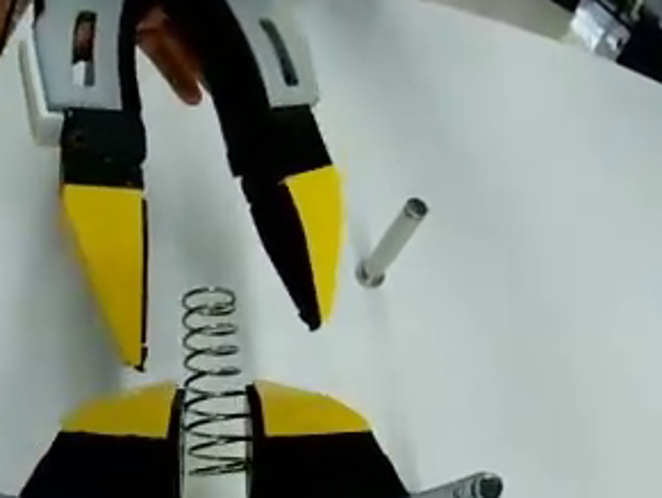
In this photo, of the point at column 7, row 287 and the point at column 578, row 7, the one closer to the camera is the point at column 7, row 287.
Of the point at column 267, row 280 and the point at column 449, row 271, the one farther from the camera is the point at column 449, row 271.
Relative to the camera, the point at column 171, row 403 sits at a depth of 9.9 cm.
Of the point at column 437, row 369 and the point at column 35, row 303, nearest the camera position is the point at column 35, row 303.
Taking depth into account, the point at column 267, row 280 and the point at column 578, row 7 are 561.4 cm apart.
